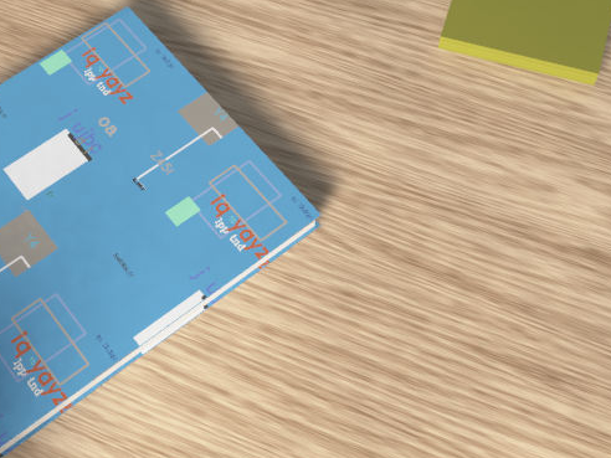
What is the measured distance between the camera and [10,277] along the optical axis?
0.419 meters

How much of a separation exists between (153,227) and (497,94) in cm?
17.2

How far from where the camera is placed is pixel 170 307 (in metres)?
0.414

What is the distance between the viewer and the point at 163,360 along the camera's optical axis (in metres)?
0.416

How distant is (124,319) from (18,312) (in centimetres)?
4.5

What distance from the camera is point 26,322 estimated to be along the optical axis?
0.411 m

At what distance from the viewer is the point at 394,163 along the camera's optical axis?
45.9 centimetres

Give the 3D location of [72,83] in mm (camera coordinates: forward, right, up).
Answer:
(464, -108, 67)

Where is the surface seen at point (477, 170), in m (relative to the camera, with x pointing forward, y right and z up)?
(0.457, 0.077, 0.026)

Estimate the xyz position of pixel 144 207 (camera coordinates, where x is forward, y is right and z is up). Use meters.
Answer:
(0.435, -0.069, 0.009)

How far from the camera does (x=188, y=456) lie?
15.67 inches

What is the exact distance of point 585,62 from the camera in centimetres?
47.3

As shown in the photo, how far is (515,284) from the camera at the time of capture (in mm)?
433

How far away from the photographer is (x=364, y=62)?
1.586 ft
